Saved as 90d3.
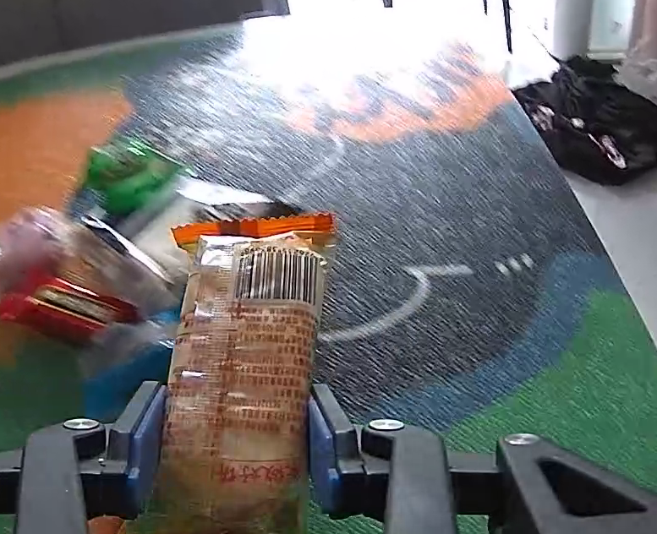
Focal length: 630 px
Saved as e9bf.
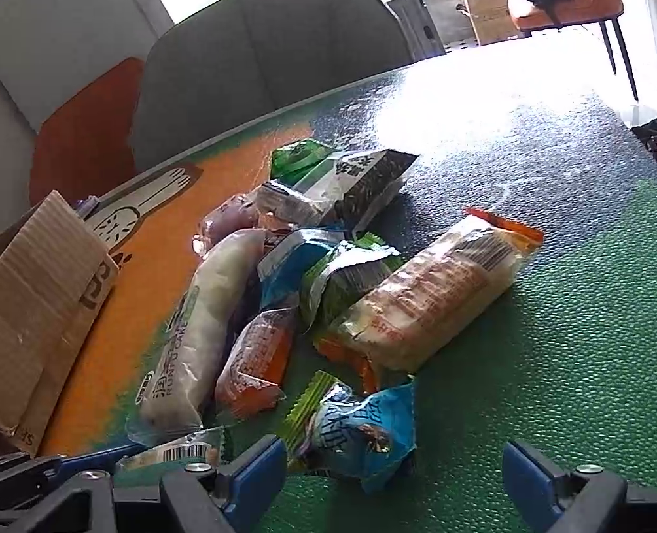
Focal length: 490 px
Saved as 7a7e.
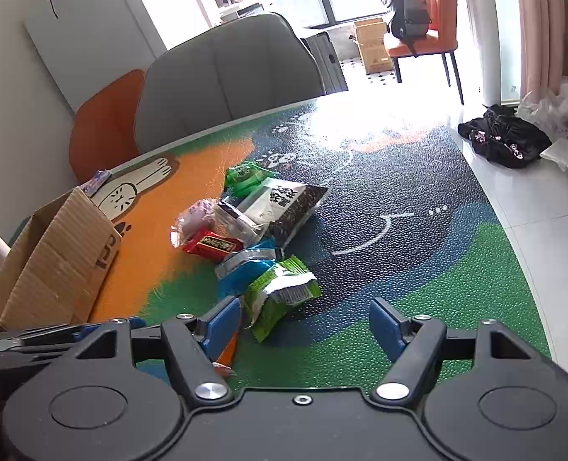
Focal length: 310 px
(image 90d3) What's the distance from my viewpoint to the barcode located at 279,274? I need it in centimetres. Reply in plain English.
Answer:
About 14.7 centimeters.
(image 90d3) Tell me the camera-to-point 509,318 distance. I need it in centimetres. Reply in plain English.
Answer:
It's roughly 25.7 centimeters from the lens.
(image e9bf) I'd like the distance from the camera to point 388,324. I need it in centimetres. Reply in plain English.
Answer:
That's 19.5 centimeters.
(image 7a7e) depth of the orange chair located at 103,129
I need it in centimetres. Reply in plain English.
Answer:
Its depth is about 89.5 centimeters.
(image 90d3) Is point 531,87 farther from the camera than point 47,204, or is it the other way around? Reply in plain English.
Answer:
That's point 531,87.
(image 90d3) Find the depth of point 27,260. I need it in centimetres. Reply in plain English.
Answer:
Roughly 27.1 centimeters from the viewpoint.
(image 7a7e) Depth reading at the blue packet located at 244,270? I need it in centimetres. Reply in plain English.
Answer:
Around 23.1 centimeters.
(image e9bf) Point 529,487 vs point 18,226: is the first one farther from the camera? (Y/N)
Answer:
N
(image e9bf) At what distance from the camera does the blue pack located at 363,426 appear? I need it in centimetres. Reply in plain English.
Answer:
15.9 centimeters, roughly.
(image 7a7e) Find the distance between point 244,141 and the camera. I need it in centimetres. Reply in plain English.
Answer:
The depth is 43.8 centimeters.
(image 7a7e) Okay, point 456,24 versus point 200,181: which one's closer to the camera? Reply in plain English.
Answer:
point 200,181
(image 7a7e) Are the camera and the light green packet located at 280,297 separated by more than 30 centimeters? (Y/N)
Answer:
N
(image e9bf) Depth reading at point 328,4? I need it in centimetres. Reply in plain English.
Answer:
Looks like 63.4 centimeters.
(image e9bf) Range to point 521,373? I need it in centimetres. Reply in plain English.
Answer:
The depth is 17.6 centimeters.
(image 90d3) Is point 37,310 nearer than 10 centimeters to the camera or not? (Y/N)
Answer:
N
